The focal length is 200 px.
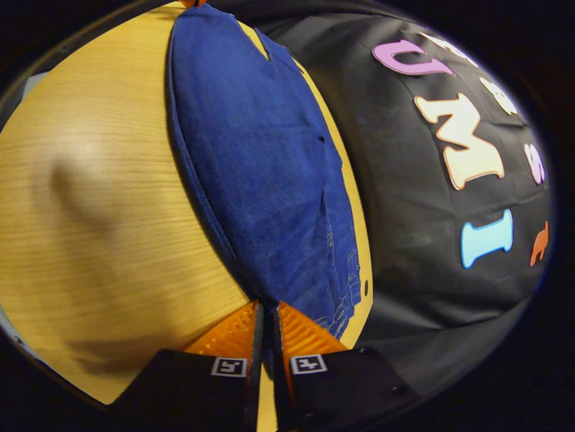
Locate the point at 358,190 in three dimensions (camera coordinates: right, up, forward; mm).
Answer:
(260, 103, 676)

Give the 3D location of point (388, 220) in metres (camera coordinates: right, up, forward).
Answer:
(0.355, -0.015, 0.620)

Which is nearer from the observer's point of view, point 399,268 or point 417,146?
point 417,146

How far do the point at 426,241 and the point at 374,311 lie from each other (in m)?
0.38

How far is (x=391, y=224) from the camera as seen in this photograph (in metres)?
0.62

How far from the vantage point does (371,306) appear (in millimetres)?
681

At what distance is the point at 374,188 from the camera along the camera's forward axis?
2.088 feet

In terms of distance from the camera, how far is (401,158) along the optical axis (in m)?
0.56

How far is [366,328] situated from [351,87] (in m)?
1.14

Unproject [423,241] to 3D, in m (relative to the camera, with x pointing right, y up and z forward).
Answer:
(0.471, -0.094, 0.551)

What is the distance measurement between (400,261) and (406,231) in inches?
4.83

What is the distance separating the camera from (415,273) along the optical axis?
574 millimetres

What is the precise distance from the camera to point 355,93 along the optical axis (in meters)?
0.59

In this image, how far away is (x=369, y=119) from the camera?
0.59 meters

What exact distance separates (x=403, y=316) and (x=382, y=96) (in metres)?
0.95

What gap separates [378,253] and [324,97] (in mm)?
735

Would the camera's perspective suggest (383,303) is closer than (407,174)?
No

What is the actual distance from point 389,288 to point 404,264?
12.7cm

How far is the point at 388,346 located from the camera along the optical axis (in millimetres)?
579

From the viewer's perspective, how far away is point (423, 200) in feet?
1.76
